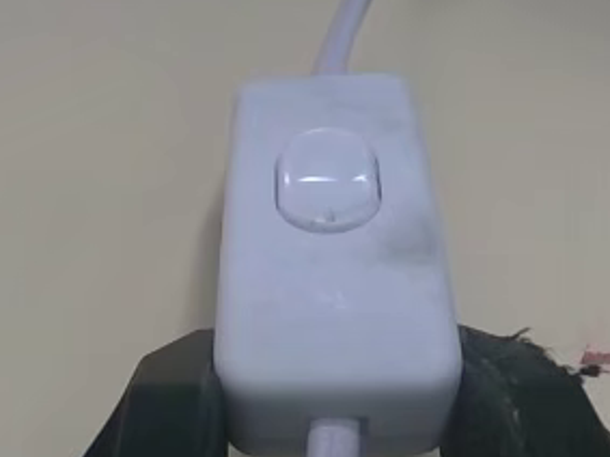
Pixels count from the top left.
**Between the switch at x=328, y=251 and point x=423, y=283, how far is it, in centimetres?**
1.1 centimeters

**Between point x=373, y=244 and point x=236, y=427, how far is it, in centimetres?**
2.4 centimeters

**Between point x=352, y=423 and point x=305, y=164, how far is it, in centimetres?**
3.2 centimeters

